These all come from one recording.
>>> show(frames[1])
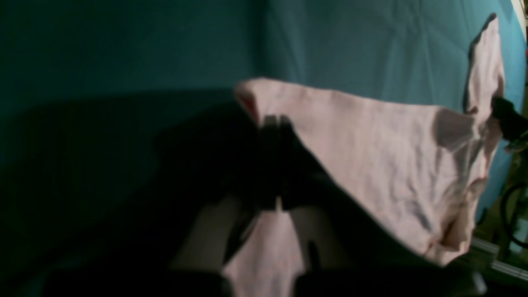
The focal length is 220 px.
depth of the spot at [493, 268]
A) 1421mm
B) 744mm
B) 744mm
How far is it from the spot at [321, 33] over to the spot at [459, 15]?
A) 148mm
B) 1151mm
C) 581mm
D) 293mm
D) 293mm
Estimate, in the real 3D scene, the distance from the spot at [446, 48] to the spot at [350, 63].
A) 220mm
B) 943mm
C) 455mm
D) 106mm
A) 220mm
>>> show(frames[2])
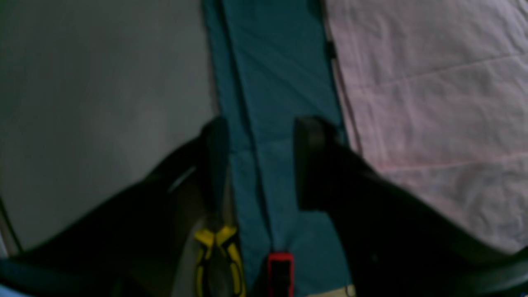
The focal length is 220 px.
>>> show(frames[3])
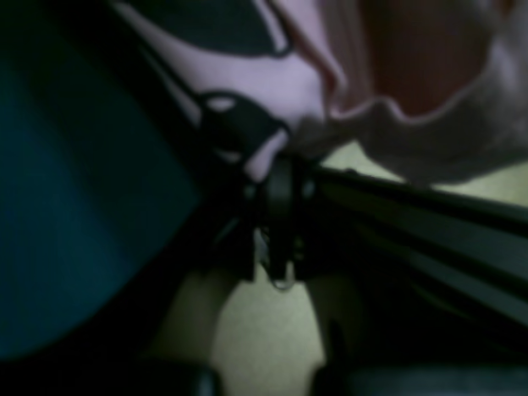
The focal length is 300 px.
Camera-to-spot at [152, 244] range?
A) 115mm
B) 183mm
A) 115mm
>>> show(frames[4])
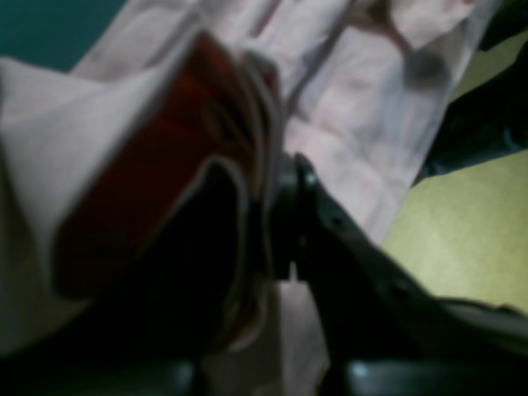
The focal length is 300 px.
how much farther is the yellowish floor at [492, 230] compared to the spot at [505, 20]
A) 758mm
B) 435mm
B) 435mm
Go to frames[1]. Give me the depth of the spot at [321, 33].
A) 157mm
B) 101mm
A) 157mm
